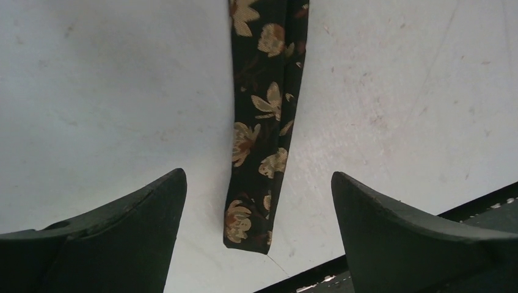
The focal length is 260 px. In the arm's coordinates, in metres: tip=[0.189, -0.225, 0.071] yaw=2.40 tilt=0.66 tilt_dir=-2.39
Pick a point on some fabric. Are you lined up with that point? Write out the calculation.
Fabric: at (269, 21)
Going straight down, the gripper lands at: (253, 157)
Gap right in the picture ~ 0.011 m
Gap up in the picture ~ 0.094 m
Picture right, in the arm's axes = (cos(yaw), sin(yaw)) = (cos(2.40), sin(2.40)) = (-0.737, 0.675)
Picture up, in the arm's axes = (-sin(yaw), cos(yaw)) = (-0.675, -0.737)
Move = gap right * picture right + gap up * picture up = 0.011 * (-0.737, 0.675) + 0.094 * (-0.675, -0.737) = (-0.072, -0.062) m
Target = tip + move = (0.189, -0.225) + (-0.072, -0.062) = (0.117, -0.287) m
Length of the move = sqrt((-0.072)**2 + (-0.062)**2) = 0.095 m
Lined up (within 0.02 m)? 0.095 >= 0.02, so no
